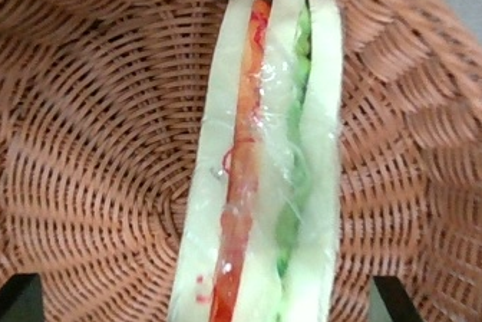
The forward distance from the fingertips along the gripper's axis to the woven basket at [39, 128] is 5 inches.
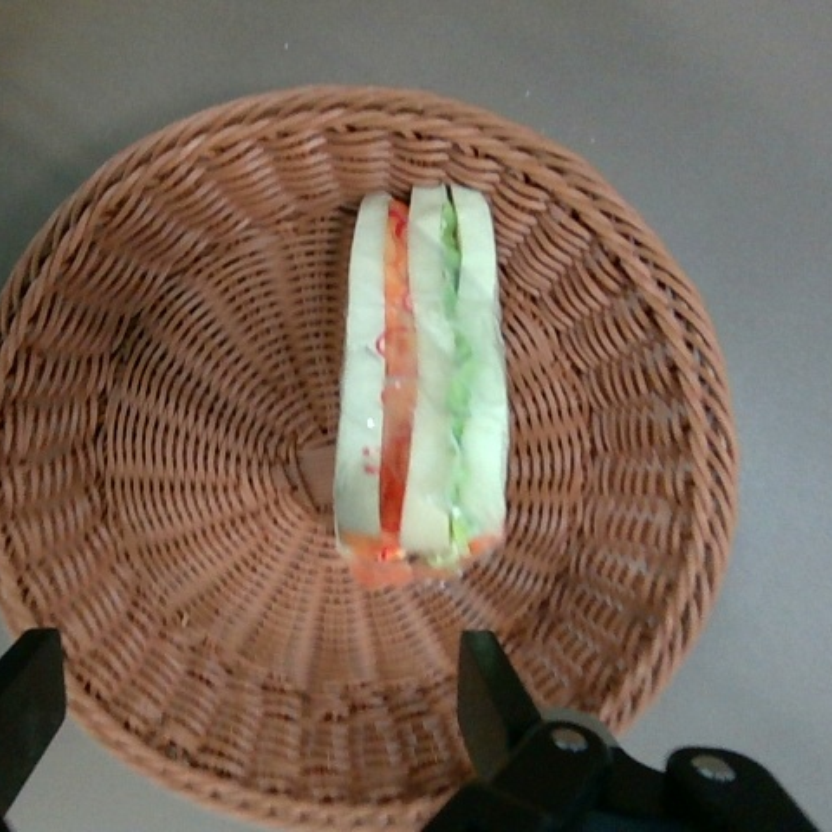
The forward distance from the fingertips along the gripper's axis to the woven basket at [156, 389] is 6 inches.
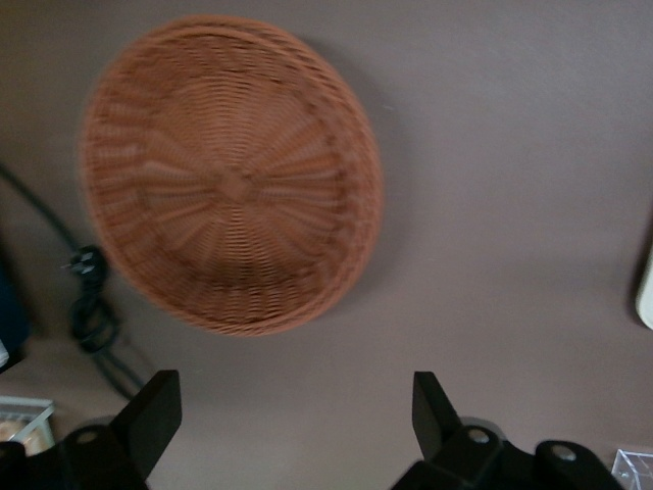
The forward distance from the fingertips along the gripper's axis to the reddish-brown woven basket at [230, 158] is 10 inches.
